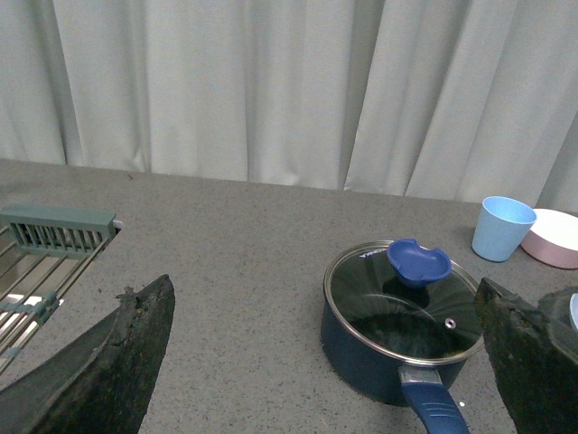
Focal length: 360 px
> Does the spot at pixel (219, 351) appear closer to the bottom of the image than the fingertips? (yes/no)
Yes.
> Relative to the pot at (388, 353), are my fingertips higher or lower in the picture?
Higher.
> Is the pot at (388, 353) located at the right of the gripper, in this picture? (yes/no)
Yes.
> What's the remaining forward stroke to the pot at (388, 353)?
13.7 cm.
